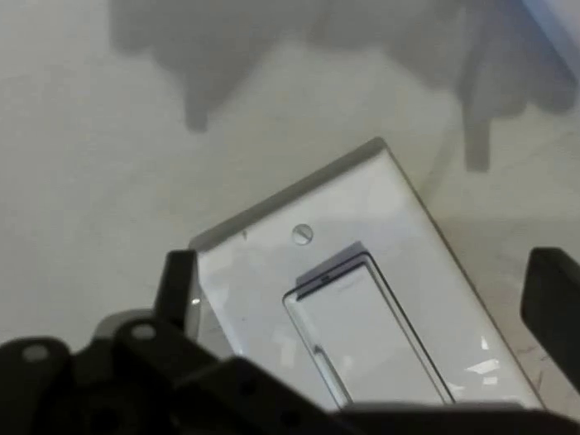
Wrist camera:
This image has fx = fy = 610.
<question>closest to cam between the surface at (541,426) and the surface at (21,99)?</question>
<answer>surface at (541,426)</answer>
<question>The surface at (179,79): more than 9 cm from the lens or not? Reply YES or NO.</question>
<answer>YES</answer>
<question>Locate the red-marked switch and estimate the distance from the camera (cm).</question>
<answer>Not in the image</answer>
